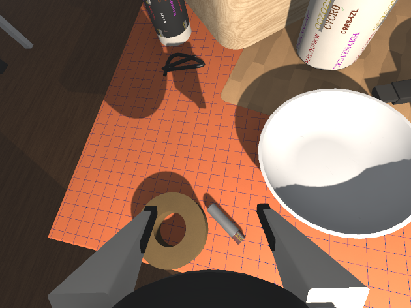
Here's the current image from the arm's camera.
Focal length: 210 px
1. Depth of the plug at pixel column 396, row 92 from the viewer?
8.5 in
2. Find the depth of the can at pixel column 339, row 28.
7.8 in
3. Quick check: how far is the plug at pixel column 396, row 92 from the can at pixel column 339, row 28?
3.6 in
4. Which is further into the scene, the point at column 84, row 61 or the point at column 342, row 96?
The point at column 84, row 61
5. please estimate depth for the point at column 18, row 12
74.4 in
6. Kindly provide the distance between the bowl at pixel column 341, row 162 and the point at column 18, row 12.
110.5 in
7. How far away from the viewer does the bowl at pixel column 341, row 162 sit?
8.2 in
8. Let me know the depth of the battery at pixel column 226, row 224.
7.8 in
